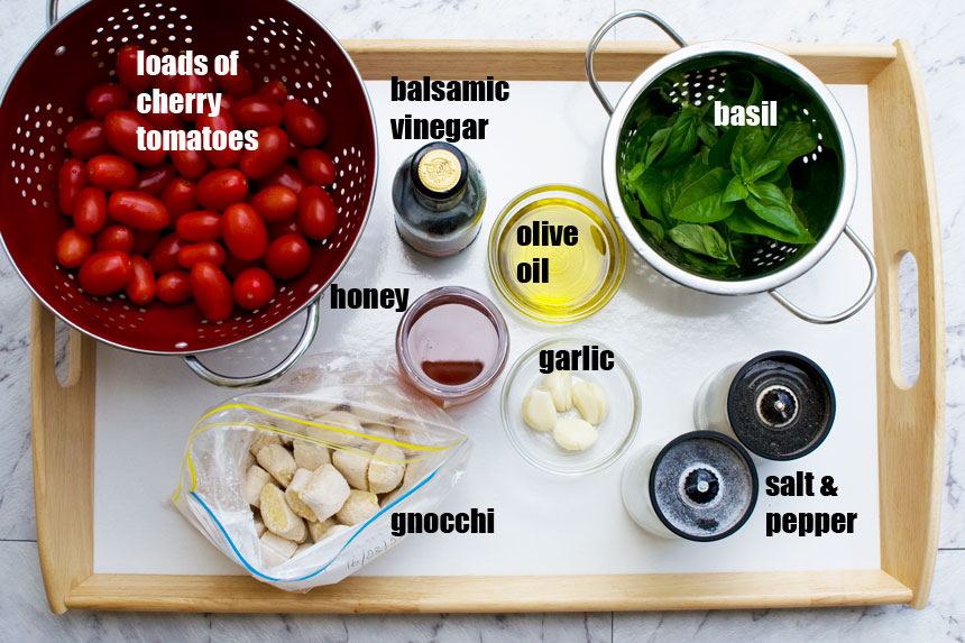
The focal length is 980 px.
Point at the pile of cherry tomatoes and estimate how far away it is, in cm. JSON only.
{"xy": [194, 195], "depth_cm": 53.3}
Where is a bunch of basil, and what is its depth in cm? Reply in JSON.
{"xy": [711, 180], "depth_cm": 53.7}
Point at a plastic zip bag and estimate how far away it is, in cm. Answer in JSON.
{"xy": [304, 434], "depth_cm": 54.3}
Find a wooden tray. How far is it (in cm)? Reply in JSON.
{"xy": [576, 593], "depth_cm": 56.5}
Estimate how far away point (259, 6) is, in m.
0.523
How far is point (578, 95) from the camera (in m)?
0.582
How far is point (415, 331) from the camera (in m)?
0.555
